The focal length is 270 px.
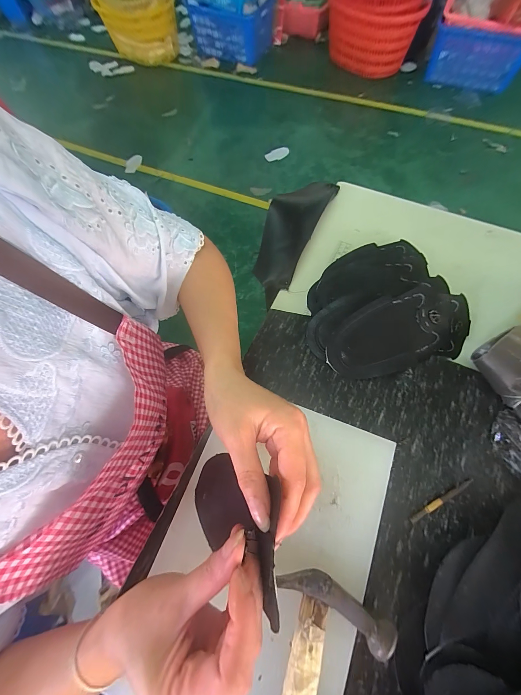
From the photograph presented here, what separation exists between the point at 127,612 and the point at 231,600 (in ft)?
0.280

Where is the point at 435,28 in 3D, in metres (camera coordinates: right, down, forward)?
(1.063, -1.939, 1.668)

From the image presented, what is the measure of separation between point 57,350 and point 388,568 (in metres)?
0.363

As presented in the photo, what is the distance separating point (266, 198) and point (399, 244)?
116.2 cm

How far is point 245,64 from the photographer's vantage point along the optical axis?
163.2 cm

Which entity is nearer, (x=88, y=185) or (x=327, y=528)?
(x=88, y=185)

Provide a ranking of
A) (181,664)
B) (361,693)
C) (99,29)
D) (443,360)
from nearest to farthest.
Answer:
(181,664) → (361,693) → (443,360) → (99,29)

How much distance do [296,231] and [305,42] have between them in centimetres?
204.3

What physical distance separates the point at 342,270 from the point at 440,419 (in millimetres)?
232

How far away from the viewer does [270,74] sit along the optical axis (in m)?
1.586

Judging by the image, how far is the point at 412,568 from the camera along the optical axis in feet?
0.910

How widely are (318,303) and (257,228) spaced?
112.2cm

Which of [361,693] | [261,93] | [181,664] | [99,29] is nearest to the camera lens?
[181,664]

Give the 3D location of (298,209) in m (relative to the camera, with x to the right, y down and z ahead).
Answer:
(0.060, -0.216, 0.428)

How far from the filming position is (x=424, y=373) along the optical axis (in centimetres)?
34.9

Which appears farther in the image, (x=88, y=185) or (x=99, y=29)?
(x=99, y=29)

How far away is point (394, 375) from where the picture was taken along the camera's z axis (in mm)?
348

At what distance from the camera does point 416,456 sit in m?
0.314

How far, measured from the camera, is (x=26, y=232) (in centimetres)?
17.2

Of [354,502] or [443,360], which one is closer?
[354,502]

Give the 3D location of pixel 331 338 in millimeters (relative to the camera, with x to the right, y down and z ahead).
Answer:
(93, -12, 359)

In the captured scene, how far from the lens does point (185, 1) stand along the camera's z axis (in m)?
1.495

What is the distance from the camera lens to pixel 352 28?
1470 mm
